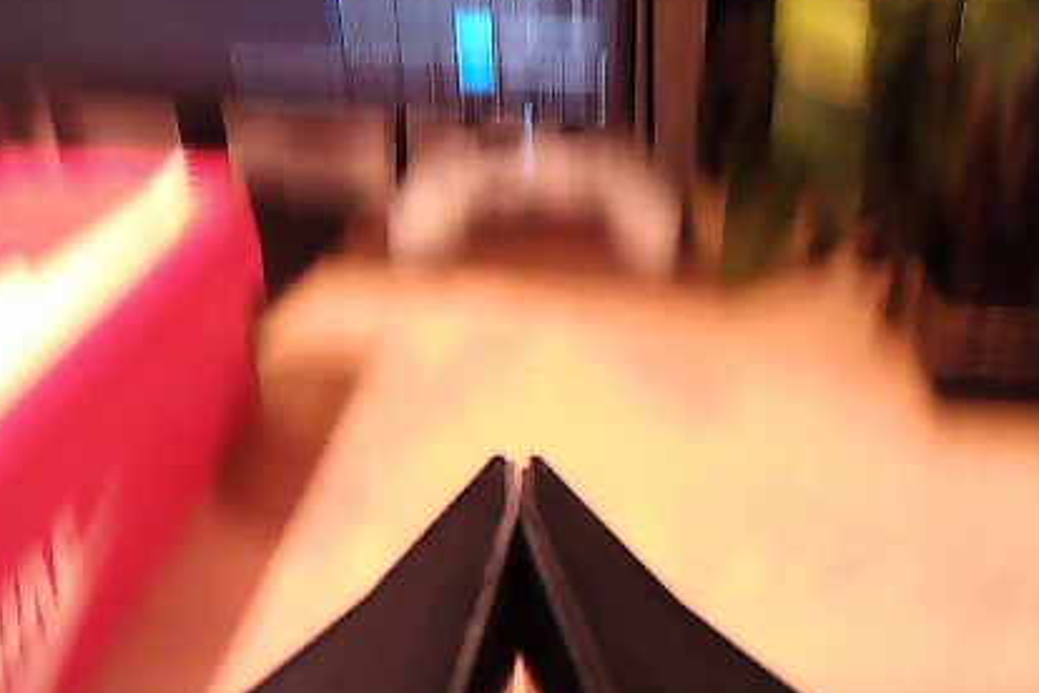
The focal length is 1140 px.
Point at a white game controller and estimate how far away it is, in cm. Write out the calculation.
Position in the image: (575, 179)
Edge pixels: (399, 192), (682, 212)
Apparent span = sqrt((682 - 399)^2 + (212 - 192)^2) = 284 px
Real span ≈ 15.1 cm
Depth = focal length * real span / apparent span = 1140 * 15.1 / 284 = 60.6 cm
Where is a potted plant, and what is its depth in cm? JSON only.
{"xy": [1017, 31], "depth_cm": 38.0}
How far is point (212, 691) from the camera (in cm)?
35.6
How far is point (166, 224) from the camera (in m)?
0.419
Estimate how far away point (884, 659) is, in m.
0.349
